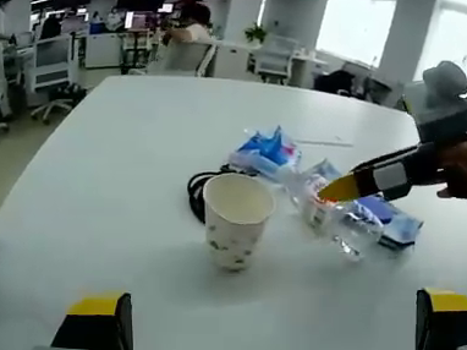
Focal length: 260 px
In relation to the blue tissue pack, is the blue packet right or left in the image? Right
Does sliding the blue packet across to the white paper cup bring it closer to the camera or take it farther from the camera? Closer
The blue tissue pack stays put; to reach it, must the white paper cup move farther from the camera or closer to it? Farther
